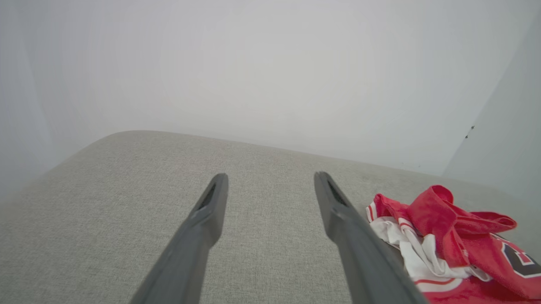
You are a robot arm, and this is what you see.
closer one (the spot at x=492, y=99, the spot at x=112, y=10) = spot at x=112, y=10
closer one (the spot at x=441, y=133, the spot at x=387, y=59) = spot at x=387, y=59
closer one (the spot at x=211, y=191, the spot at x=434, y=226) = spot at x=211, y=191
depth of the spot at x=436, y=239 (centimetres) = 23.3
